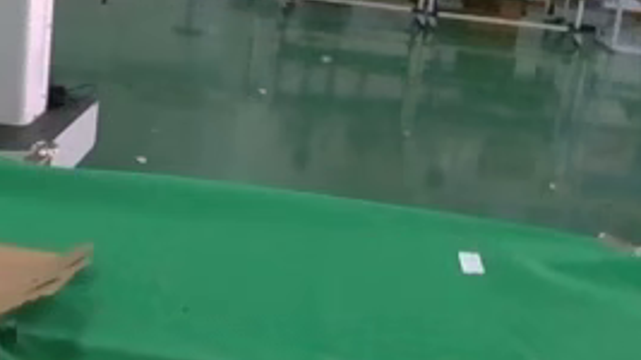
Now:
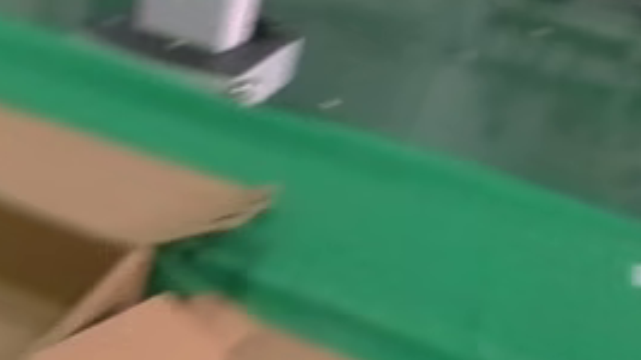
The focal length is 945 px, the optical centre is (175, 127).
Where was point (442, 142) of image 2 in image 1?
[253, 179]
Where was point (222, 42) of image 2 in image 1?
[20, 116]
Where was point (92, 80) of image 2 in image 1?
out of view
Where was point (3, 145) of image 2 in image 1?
out of view
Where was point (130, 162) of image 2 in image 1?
out of view
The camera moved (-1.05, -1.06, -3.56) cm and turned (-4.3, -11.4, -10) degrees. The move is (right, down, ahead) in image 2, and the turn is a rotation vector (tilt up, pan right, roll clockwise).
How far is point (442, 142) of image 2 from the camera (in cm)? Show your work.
Match in image 1: (253, 179)
Lens distortion: small
Corrected for the turn = (253, 179) rotated by (4.3, 11.4, 10) degrees = (442, 139)
Shift in y = 139 - 142 = -3 px, too small to triangulate
Estimated depth ≈ 322.3 cm
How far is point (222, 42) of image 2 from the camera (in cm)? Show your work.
Match in image 1: (20, 116)
Lens distortion: small
Corrected for the turn = (20, 116) rotated by (4.3, 11.4, 10) degrees = (219, 35)
Shift in y = 35 - 42 = -7 px, too small to triangulate
Estimated depth ≈ 266.7 cm
